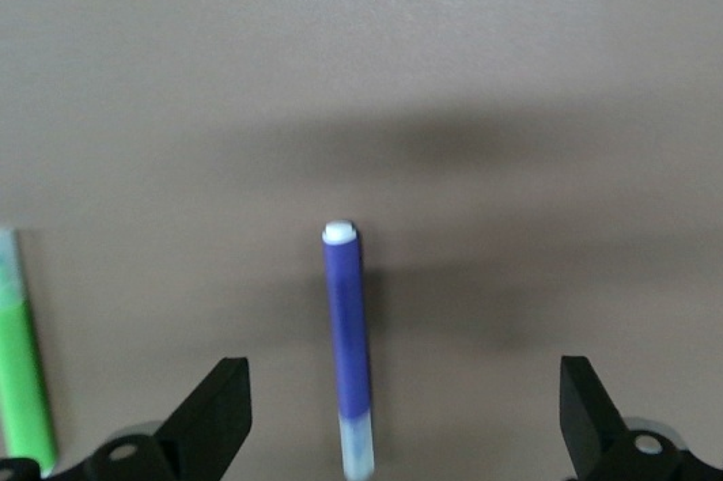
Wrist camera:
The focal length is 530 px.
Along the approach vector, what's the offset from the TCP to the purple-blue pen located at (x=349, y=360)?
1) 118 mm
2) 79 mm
2
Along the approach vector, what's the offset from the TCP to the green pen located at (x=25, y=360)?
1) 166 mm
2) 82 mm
2
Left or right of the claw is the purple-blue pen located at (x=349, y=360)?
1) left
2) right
1
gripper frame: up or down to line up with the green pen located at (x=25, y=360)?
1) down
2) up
1
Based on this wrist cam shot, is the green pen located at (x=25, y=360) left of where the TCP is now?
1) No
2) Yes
2
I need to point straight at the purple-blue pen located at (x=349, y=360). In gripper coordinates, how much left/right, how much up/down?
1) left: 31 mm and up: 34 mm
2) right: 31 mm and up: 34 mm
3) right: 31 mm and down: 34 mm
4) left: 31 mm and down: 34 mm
4
